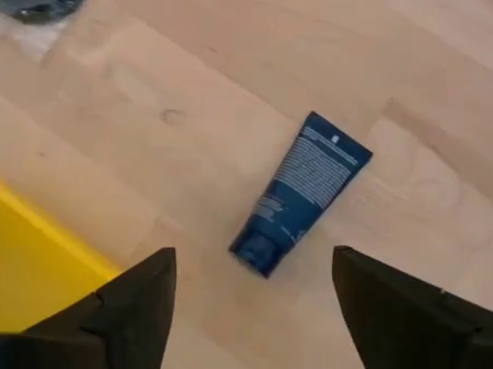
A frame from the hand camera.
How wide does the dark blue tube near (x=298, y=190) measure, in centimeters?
Probably around 3.5 cm.

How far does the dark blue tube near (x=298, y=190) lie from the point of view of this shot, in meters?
0.206 m.

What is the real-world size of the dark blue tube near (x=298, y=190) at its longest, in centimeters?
Around 9.7 cm, longest side.

